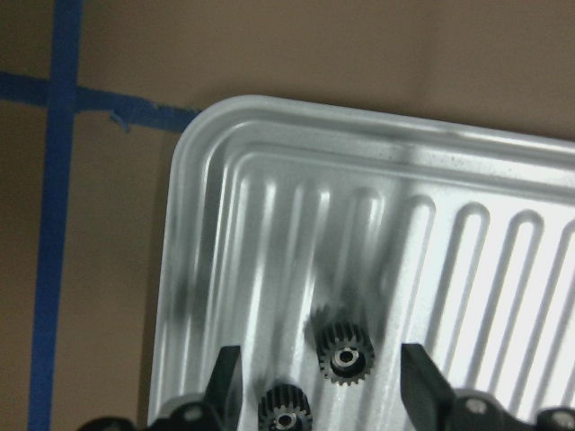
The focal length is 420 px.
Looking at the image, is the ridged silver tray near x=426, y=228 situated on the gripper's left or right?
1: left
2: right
2: right
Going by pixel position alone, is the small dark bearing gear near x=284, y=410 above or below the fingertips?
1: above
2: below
2: below
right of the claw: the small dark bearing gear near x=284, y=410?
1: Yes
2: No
2: No
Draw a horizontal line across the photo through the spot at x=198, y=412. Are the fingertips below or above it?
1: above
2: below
1: above
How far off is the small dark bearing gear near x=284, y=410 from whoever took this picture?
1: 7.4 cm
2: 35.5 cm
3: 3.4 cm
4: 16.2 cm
4: 16.2 cm
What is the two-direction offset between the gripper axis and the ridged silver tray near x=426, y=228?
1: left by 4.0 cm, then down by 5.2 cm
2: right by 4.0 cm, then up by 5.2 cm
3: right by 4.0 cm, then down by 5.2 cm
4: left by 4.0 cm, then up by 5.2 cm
2: right by 4.0 cm, then up by 5.2 cm
